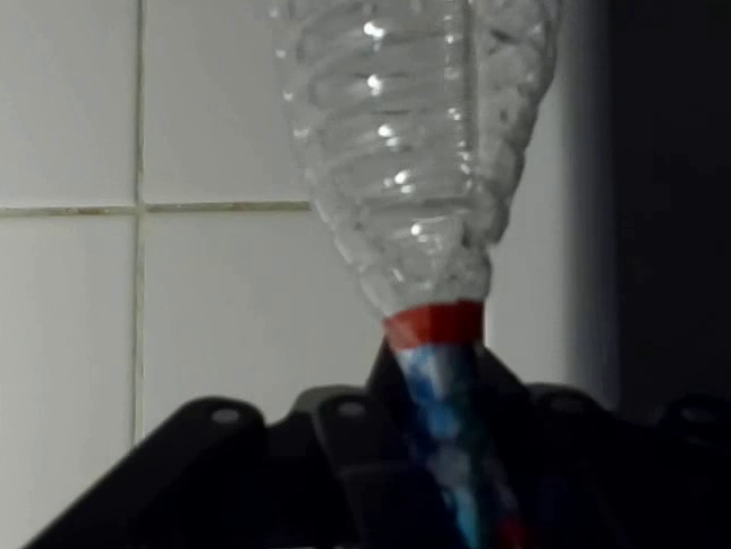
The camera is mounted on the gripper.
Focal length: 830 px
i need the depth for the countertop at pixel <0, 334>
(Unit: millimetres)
Around 263 mm.
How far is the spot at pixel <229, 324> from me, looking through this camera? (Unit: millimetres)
Roughly 260 mm from the viewpoint.
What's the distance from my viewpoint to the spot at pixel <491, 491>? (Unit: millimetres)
Close to 124 mm.
